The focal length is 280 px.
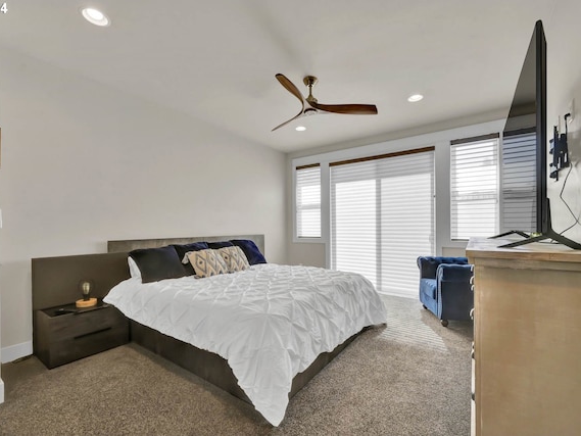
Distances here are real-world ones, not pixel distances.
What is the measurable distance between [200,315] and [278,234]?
3602 mm

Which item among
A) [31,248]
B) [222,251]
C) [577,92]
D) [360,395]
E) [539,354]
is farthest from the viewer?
[222,251]

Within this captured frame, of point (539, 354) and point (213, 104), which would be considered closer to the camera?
point (539, 354)

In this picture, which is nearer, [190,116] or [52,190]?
[52,190]

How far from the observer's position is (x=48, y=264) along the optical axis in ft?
8.52

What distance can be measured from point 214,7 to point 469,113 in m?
3.48

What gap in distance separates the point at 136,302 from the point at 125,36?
87.8 inches

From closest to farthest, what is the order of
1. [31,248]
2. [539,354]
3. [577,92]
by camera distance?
[539,354], [577,92], [31,248]

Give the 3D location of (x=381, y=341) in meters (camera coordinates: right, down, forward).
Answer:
(0.90, 1.22, 2.81)

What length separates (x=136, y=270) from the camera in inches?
115

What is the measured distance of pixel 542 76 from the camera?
1.12 m

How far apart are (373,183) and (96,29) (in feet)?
13.1

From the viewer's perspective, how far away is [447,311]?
308 cm

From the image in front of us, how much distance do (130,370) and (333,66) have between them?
3.18 m

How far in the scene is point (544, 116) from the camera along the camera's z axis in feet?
3.61

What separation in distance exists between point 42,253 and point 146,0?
2356 millimetres

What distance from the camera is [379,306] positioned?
3136 mm

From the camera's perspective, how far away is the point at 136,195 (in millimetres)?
3338

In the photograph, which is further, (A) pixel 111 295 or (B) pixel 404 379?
(A) pixel 111 295

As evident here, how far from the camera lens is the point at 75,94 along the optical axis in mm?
2853

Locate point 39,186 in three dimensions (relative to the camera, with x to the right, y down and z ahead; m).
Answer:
(-2.33, -0.29, 2.60)

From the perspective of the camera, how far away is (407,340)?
2.82 m

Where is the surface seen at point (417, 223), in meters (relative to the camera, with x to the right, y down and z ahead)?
(1.94, 0.08, 4.37)
